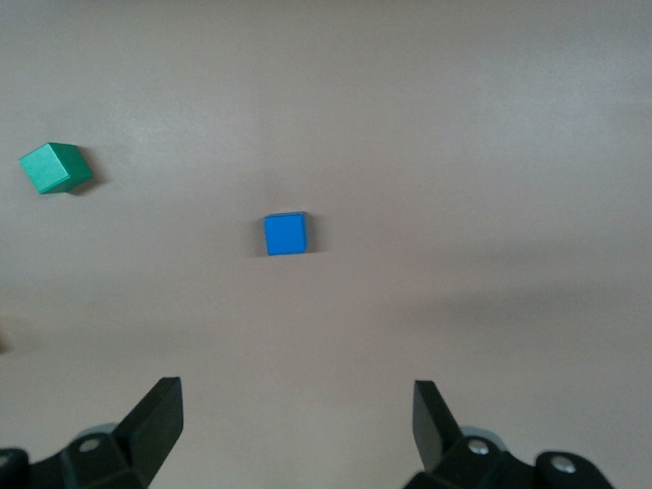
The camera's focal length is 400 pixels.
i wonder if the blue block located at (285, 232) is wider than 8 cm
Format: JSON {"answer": false}
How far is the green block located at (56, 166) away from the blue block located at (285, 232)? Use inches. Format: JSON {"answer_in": 11.6}
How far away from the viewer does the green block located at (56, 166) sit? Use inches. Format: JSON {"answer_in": 19.1}
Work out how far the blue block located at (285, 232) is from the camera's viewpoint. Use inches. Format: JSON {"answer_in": 19.7}
